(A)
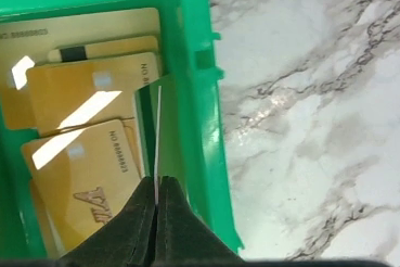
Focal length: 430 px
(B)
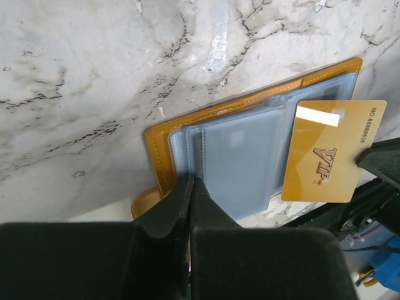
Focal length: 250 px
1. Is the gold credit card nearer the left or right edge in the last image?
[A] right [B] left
[A] right
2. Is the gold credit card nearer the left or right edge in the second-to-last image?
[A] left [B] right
[A] left
